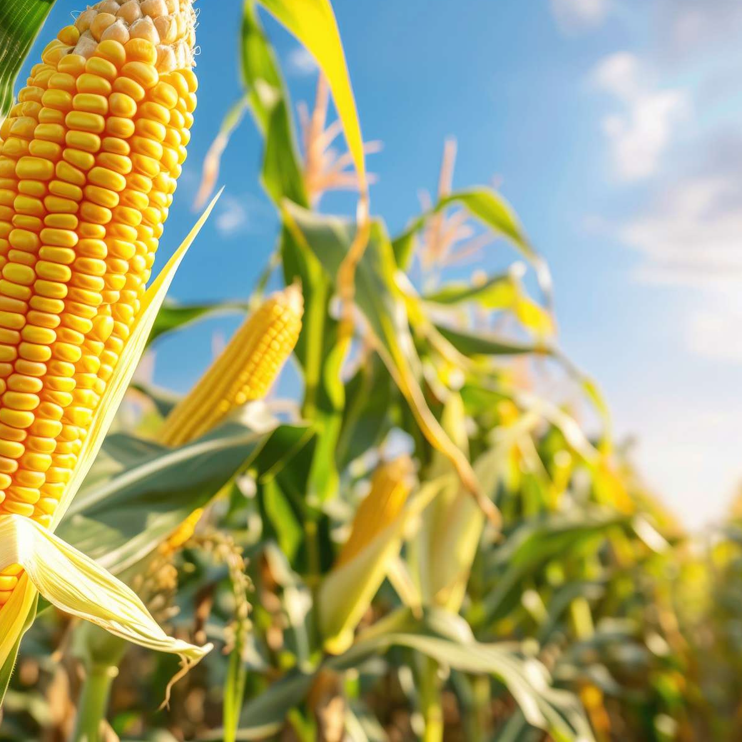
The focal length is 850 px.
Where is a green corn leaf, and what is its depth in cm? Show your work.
Pixel: (188, 315)
Endpoints: (154, 324), (243, 301)
Span in the image = √((243 - 154)² + (324 - 301)²) = 92 px
Physical span ≈ 7.7 cm
Depth = focal length × physical span / span in the image = 850 × 7.7 / 92 = 71.1 cm
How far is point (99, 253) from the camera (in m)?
0.32
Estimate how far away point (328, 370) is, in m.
0.67
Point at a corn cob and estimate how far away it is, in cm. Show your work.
Pixel: (235, 380)
Endpoints: (163, 547), (295, 286)
Span in the image = √((295 - 163)² + (547 - 286)²) = 292 px
Physical span ≈ 17.7 cm
Depth = focal length × physical span / span in the image = 850 × 17.7 / 292 = 51.5 cm
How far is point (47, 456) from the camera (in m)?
0.32
